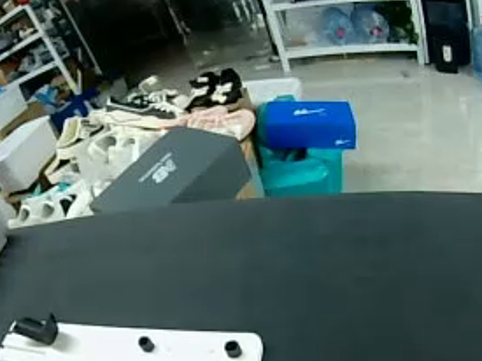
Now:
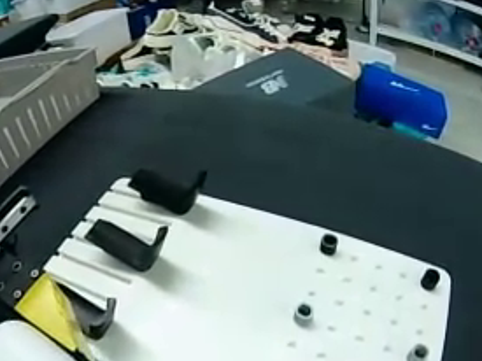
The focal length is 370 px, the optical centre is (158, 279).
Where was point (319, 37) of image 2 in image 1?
[214, 96]
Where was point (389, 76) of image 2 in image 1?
[293, 106]
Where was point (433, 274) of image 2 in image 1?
[233, 344]
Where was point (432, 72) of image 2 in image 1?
[349, 76]
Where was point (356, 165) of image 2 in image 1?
[188, 255]
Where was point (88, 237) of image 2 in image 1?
out of view
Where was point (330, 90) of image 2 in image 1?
[214, 157]
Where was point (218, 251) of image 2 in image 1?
out of view
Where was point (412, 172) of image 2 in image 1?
[240, 241]
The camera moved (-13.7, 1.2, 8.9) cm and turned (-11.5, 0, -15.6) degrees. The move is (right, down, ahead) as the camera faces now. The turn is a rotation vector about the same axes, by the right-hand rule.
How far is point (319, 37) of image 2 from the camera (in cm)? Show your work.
Match in image 1: (214, 96)
Lens distortion: too large to triangulate
Depth by eye ≈ 92.3 cm
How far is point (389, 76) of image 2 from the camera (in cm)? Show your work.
Match in image 1: (293, 106)
Lens distortion: too large to triangulate
Depth by eye ≈ 96.3 cm
